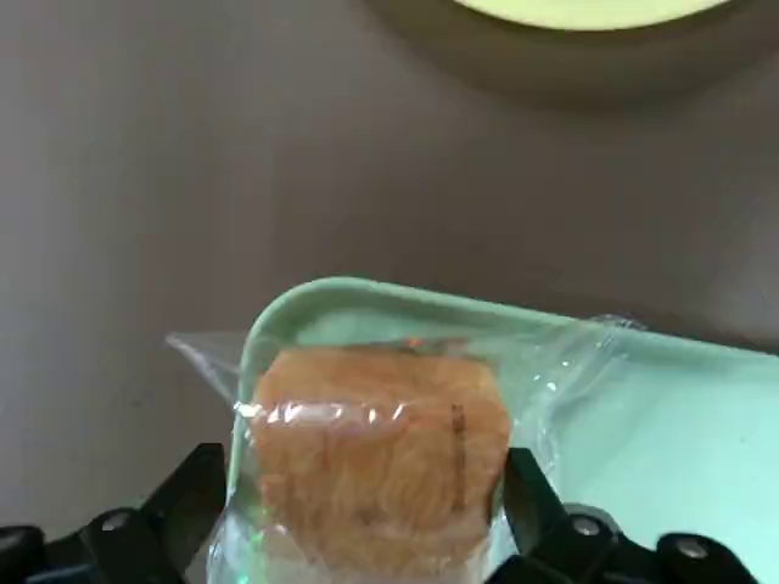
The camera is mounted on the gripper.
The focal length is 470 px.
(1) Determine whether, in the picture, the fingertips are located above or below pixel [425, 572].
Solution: above
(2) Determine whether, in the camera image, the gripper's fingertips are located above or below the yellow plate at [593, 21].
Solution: below
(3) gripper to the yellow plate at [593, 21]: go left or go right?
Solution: right
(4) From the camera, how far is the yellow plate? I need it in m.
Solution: 0.128
